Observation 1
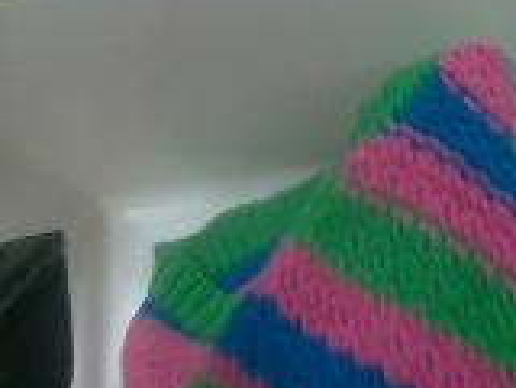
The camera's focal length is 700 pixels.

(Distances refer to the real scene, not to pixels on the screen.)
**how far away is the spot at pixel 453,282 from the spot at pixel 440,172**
about 21 mm

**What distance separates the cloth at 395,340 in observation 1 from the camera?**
about 131 mm

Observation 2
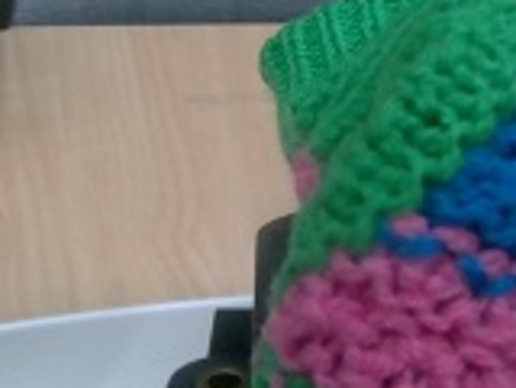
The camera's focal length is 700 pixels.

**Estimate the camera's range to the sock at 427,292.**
about 63 mm

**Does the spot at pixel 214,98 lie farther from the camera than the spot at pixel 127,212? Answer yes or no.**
yes

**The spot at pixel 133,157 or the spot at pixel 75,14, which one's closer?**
the spot at pixel 133,157

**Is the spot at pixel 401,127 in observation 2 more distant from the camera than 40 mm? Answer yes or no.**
yes

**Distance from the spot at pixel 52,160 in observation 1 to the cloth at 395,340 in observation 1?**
about 118 mm

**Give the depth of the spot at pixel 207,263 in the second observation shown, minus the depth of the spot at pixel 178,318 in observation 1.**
242 mm

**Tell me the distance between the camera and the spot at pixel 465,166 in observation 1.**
about 135 mm

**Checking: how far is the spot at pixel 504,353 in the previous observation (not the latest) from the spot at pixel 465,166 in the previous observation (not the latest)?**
about 36 mm

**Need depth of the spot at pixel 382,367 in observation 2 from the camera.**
about 63 mm

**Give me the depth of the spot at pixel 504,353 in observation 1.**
about 129 mm

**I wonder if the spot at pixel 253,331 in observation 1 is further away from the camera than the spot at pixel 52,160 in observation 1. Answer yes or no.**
no

